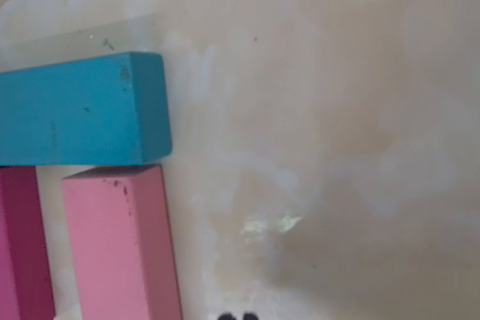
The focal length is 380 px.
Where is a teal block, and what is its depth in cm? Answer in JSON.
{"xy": [84, 112], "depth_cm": 11.0}
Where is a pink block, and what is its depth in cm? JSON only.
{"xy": [115, 199], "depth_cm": 10.7}
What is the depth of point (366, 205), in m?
0.10
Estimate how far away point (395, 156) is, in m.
0.09
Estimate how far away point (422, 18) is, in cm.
8.7
